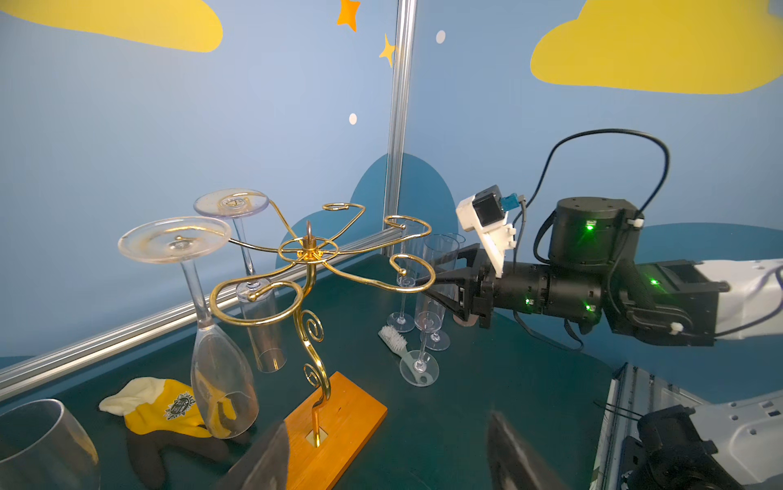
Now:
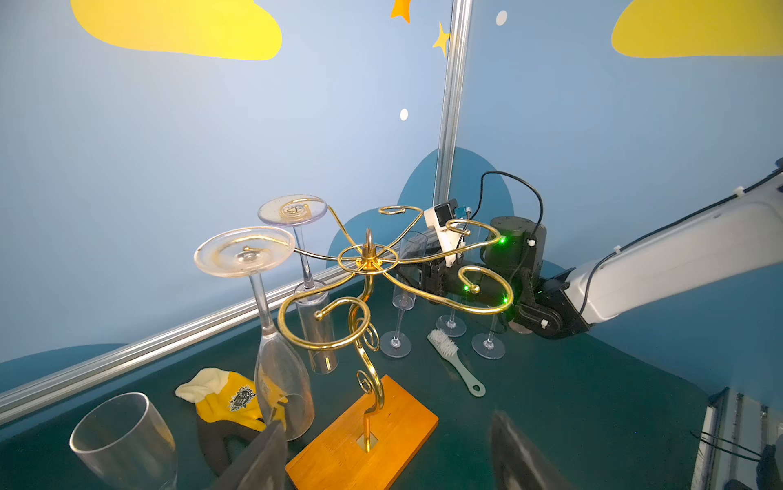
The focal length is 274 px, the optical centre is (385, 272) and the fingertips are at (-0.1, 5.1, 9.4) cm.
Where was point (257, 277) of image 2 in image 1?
[191, 266]
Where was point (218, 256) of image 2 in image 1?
[146, 244]
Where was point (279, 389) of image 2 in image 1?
[220, 389]
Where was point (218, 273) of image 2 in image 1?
[145, 259]
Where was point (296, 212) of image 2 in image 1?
[236, 205]
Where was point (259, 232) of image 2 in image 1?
[193, 222]
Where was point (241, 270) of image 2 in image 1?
[171, 256]
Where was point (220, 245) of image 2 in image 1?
[150, 233]
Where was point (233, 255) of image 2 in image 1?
[163, 243]
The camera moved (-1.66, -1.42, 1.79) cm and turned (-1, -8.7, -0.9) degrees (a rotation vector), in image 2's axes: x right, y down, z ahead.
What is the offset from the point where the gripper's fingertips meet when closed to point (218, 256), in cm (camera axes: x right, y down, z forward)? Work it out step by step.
In image 1: (146, 244)
Lens distortion: small
With the camera's turn undone = (146, 244) rotated by (1, 8.7, 0.9) degrees = (211, 239)
Disparity in y = 239 - 256 = -17 px
Pixels from centre = 239 - 272 = -33 px
Depth = (focal length * move down - pixels from centre * move ahead) / disparity = (274 * (-1.42) - (-33) * 1.79) / (-17) = (-389.08 - (-59.07)) / (-17) = -330.01 / (-17) = 19.4 cm
Right of the camera = (x - centre x) * depth / focal length = (218 - 385) * 19.4 / 274 = -11.8 cm
Down from the camera = (y - centre y) * depth / focal length = (256 - 272) * 19.4 / 274 = -1.1 cm
From the fingertips = (right, down, depth) - fingertips = (-11.8, -1.1, 19.4) - (-0.1, 5.1, 9.4) = (-11.7, -6.2, 10.0) cm
Is that point where the fingertips would close? no
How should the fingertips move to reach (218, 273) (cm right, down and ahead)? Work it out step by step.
In image 1: (145, 259)
Lens distortion: small
With the camera's turn undone = (145, 259) rotated by (1, 8.7, 0.9) degrees = (210, 253)
Disparity in y = 253 - 273 = -20 px
Pixels from centre = 253 - 272 = -19 px
Depth = (focal length * move down - pixels from centre * move ahead) / disparity = (274 * (-1.42) - (-19) * 1.79) / (-20) = (-389.08 - (-34.01)) / (-20) = -355.07 / (-20) = 17.8 cm
Right of the camera = (x - centre x) * depth / focal length = (218 - 385) * 17.8 / 274 = -10.8 cm
Down from the camera = (y - centre y) * depth / focal length = (273 - 272) * 17.8 / 274 = 0.1 cm
From the fingertips = (right, down, depth) - fingertips = (-10.8, 0.1, 17.8) - (-0.1, 5.1, 9.4) = (-10.7, -5.0, 8.4) cm
Is that point where the fingertips would close? no
